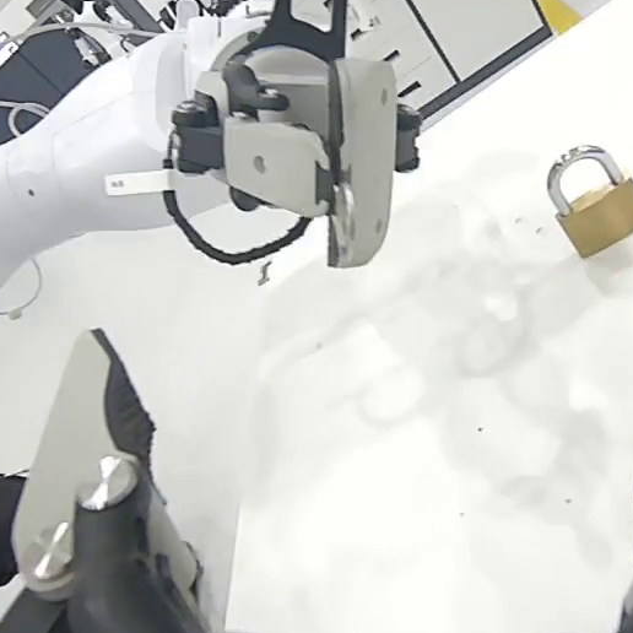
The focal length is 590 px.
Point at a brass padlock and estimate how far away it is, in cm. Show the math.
Location: (606, 218)
Opposite edges: (557, 219), (627, 176)
Apparent size = √((627 - 557)² + (219 - 176)²) = 82 px
True size ≈ 4.3 cm
Depth = focal length × true size / apparent size = 590 × 4.3 / 82 = 30.9 cm
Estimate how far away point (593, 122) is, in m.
0.423
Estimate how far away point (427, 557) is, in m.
0.280
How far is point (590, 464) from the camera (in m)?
0.259
